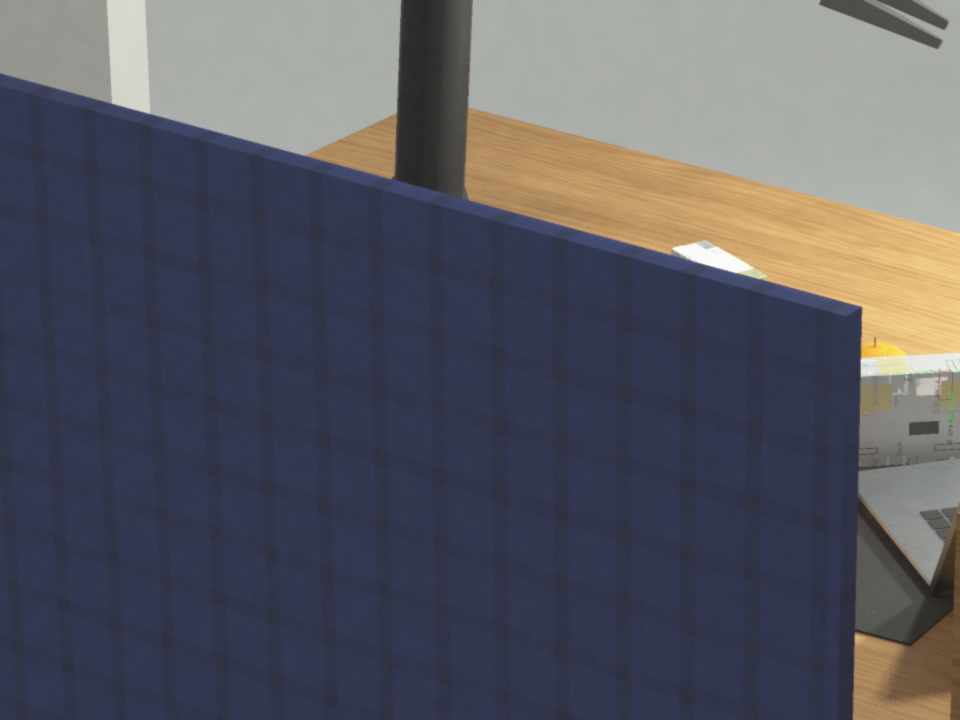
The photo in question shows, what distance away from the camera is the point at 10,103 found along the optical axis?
3391 millimetres

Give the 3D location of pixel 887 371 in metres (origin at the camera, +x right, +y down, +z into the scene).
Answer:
(0.355, 0.010, 3.858)

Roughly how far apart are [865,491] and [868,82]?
307.8 cm

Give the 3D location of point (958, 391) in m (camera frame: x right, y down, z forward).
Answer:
(0.418, 0.028, 3.866)

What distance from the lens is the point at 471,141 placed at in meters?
4.64

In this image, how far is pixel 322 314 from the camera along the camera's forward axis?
326.0 centimetres

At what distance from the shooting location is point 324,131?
21.883ft

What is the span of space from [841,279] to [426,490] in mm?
1117

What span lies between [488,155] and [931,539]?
102.0 centimetres

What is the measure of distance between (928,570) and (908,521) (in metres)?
0.09

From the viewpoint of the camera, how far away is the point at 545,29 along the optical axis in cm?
707.7

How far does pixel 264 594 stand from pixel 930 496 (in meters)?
0.69

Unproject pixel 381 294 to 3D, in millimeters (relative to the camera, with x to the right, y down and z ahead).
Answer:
(-72, -48, 3216)

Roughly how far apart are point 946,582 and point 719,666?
550mm

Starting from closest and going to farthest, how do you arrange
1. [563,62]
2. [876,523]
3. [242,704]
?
[242,704] < [876,523] < [563,62]

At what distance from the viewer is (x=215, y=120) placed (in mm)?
6720

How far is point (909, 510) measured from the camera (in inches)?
148.75

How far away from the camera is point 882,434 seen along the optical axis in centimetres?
387.5

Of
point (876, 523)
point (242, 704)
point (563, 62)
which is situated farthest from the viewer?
point (563, 62)

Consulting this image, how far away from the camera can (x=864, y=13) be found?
3.95m

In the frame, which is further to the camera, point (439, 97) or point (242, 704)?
point (439, 97)

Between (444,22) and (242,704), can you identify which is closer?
(242,704)

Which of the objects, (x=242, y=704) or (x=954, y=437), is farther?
(x=954, y=437)
